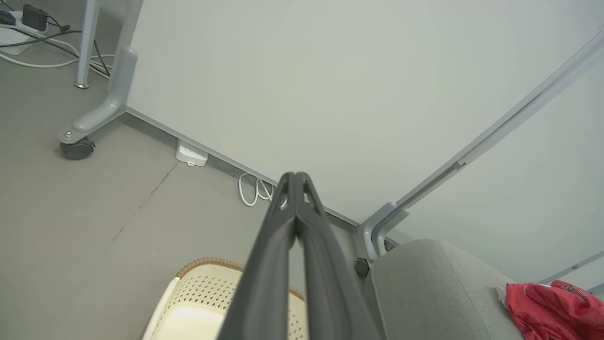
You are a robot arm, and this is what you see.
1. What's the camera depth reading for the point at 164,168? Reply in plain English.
It's 67.6 cm away.
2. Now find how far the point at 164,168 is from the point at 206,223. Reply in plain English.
Roughly 21.0 cm.
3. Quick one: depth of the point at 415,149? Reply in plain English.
74.3 cm from the camera.
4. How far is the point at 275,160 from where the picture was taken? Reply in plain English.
Roughly 76.3 cm.
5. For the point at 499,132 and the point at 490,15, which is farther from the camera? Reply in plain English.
It's the point at 499,132.
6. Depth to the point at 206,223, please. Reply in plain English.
Maybe 63.2 cm.
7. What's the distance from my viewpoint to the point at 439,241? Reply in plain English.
The depth is 63.5 cm.
